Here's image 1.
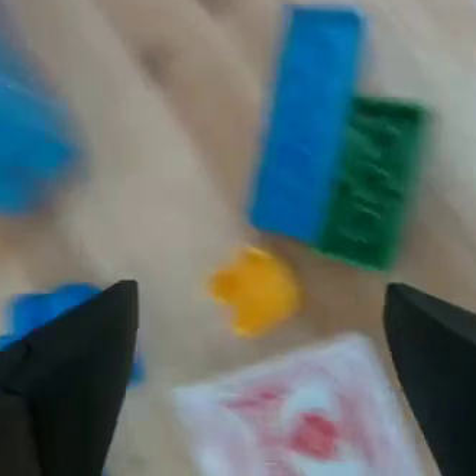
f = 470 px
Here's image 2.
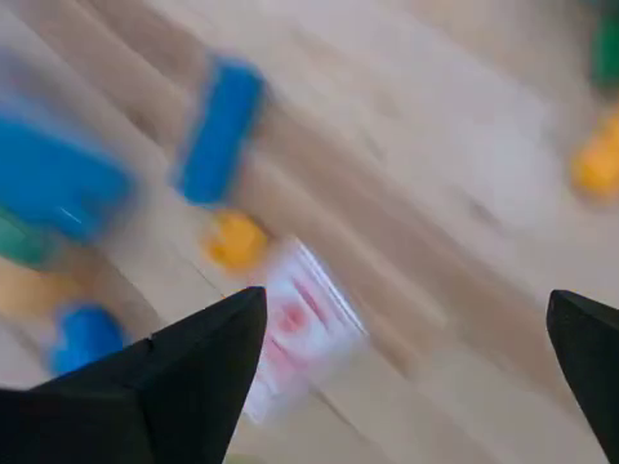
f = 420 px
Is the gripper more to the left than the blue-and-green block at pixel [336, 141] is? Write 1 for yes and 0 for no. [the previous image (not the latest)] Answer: 1
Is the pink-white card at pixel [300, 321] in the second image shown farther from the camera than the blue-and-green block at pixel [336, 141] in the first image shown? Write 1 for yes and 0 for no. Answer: 1
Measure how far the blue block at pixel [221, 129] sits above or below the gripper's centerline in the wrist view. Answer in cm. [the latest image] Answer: 2.3 up
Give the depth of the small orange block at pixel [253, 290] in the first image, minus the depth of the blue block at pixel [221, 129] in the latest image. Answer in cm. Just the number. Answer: -7.6
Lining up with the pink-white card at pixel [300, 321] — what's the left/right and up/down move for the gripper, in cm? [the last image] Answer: 5.1 left, 7.9 down
